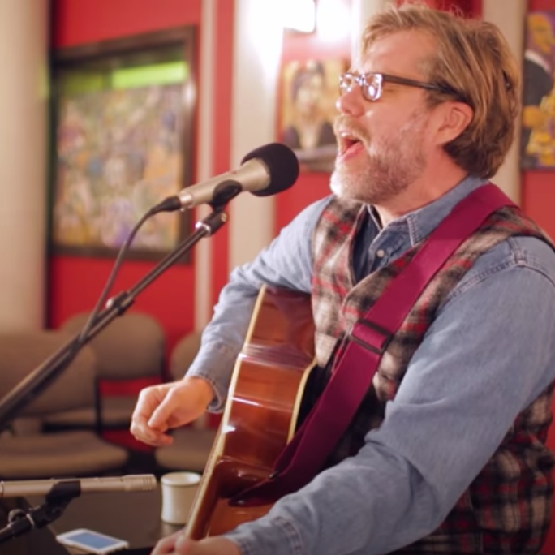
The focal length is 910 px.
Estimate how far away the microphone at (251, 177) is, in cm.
159.0
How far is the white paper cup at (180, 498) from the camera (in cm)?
234.2
